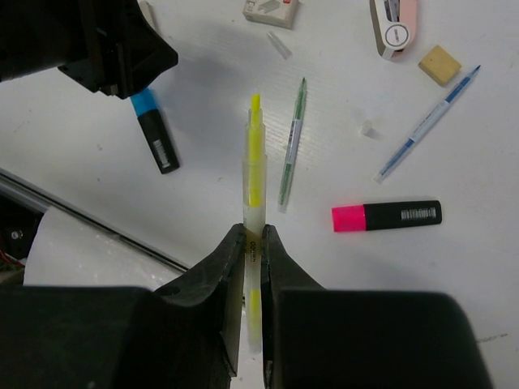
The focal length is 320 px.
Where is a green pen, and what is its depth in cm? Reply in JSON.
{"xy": [292, 146], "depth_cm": 34.2}
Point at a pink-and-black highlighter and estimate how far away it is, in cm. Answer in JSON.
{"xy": [388, 215], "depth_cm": 31.3}
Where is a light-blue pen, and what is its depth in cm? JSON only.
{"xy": [429, 123], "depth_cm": 31.1}
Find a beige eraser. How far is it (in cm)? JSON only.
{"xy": [439, 66], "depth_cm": 30.4}
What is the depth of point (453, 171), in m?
0.31
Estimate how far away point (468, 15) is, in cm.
30.7
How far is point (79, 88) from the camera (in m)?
0.40
